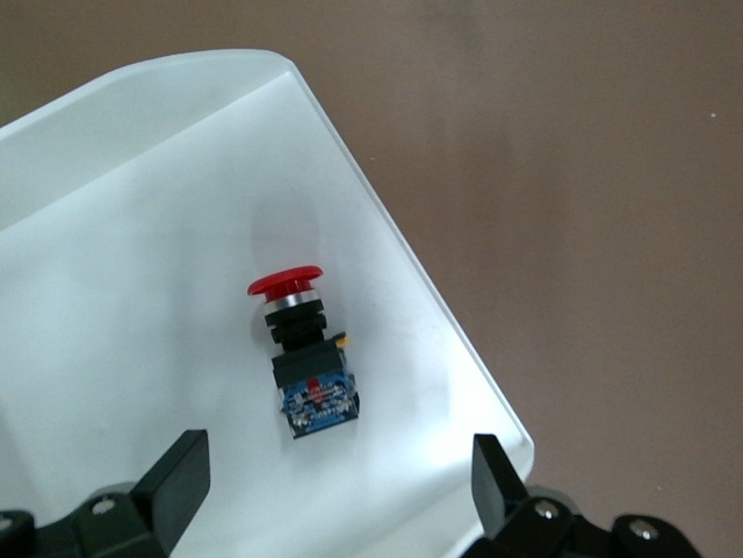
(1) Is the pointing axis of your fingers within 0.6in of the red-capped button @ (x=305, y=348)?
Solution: No
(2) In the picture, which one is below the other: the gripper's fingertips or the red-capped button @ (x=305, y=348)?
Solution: The gripper's fingertips
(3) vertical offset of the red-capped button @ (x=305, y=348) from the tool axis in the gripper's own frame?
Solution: Up: 0.8in
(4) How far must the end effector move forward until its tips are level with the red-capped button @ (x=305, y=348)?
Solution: ~2.2in
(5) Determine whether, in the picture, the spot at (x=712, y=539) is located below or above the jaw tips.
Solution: Below
